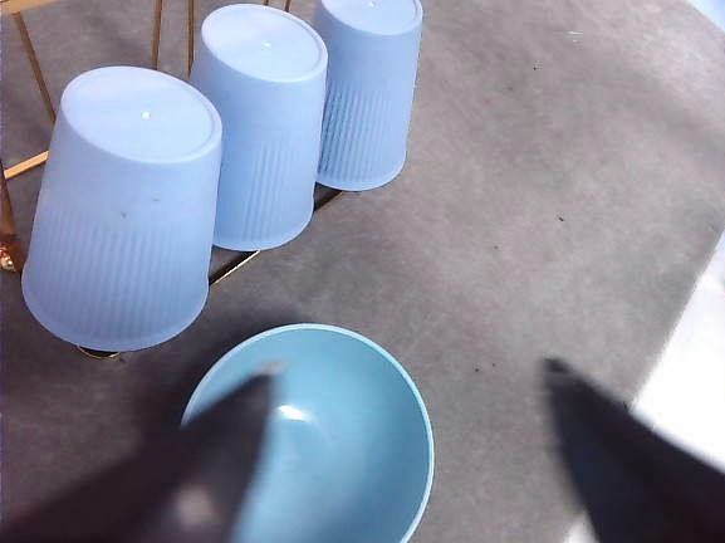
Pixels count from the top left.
Measure the sideways offset of the bowl at (344,464) from the jaws. A rough figure will do.
Answer: left 4 cm
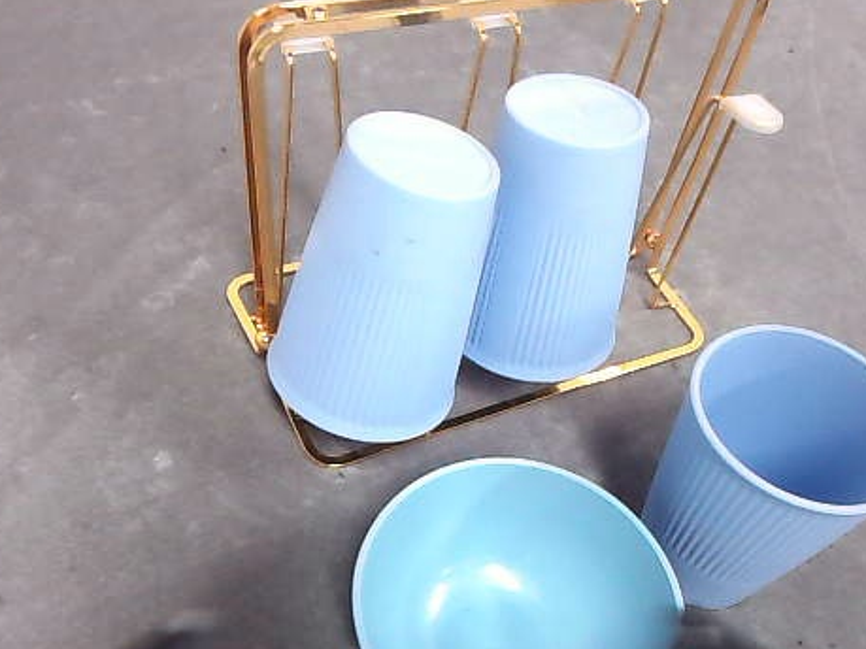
Measure the sideways offset of the cup at (795,440) from the jaws. A rough figure will do.
Answer: right 15 cm
